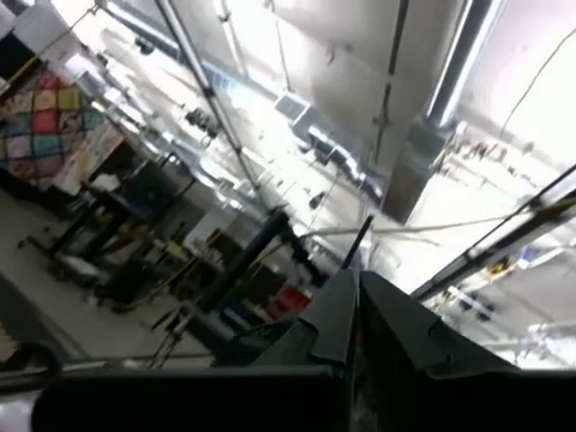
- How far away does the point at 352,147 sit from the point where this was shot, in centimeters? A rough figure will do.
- About 387 centimeters from the camera.
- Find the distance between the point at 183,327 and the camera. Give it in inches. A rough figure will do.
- Looks like 46 inches.
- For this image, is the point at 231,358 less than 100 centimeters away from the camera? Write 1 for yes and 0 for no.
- 1
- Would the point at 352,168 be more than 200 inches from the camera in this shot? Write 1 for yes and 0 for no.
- 0
